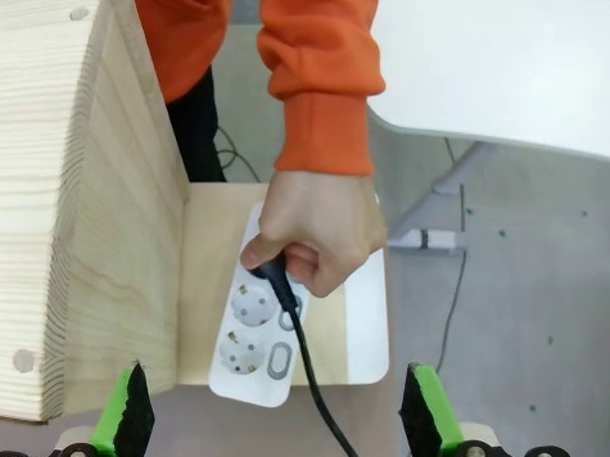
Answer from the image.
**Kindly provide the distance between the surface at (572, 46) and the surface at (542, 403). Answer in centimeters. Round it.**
approximately 118 cm

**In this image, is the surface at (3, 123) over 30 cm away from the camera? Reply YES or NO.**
NO

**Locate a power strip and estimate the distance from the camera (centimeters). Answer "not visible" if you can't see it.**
(263, 330), 38 cm

